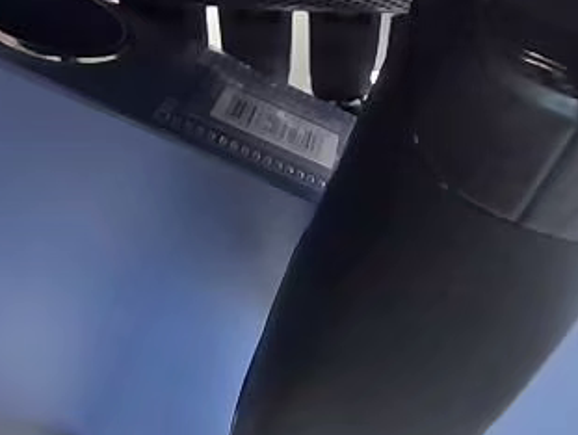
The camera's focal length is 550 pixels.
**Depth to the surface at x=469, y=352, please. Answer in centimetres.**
About 6.2 centimetres

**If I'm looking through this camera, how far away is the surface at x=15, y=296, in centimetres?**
About 16.3 centimetres

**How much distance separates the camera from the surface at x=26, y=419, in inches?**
About 8.3 inches

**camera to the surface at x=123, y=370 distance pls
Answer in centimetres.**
About 17.2 centimetres

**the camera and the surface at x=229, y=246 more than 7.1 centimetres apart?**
Yes

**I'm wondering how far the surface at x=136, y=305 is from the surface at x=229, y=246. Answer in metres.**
About 0.047 metres

